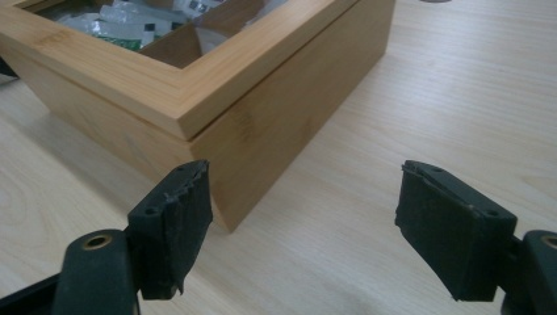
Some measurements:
The distance between the camera and the point at (143, 124) comes out to 0.127 m.
Between the point at (231, 148) and the point at (489, 158), the one closer to the camera is the point at (231, 148).
Checking the point at (298, 208) against the point at (422, 26), the one with less depth is the point at (298, 208).
A straight line from the point at (298, 208) to the point at (489, 158) would be 0.130 m long.
The distance from the camera to the point at (386, 257) is 0.150 m.
